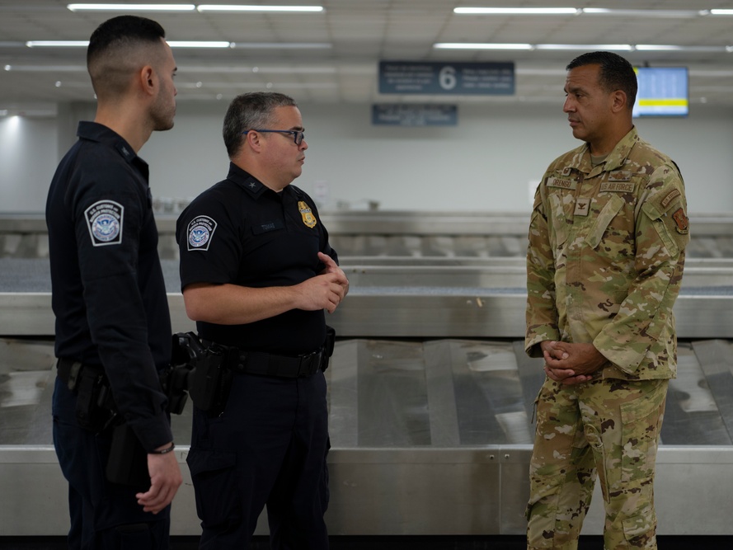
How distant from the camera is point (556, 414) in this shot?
7.89ft

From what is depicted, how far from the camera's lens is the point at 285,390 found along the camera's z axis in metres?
2.24

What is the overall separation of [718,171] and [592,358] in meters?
23.5

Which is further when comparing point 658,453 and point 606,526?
point 658,453

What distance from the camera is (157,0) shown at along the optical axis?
1068cm

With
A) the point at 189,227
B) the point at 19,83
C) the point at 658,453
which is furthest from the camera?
the point at 19,83

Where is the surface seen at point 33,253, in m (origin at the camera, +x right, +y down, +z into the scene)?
(-4.19, -0.27, 10.06)

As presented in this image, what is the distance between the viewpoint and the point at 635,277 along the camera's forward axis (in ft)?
7.66

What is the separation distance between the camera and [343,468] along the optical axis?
304 centimetres

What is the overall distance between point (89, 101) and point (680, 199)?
76.2 feet

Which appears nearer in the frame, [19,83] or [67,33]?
[67,33]

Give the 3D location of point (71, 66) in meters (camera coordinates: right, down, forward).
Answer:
(-6.19, -4.37, 16.76)

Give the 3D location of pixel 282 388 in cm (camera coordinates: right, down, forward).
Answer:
(-24, 32, 224)

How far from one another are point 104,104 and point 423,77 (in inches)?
557

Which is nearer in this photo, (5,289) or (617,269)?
(617,269)

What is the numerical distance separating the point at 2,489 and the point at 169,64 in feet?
6.43

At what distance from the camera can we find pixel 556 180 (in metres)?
2.45

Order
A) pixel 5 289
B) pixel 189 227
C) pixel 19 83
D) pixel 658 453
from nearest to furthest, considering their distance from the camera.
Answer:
1. pixel 189 227
2. pixel 658 453
3. pixel 5 289
4. pixel 19 83

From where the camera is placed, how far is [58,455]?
180cm

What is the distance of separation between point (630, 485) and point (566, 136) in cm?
2221

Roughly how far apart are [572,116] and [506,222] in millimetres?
9304

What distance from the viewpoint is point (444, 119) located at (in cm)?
2199

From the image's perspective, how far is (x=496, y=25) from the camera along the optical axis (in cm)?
1248
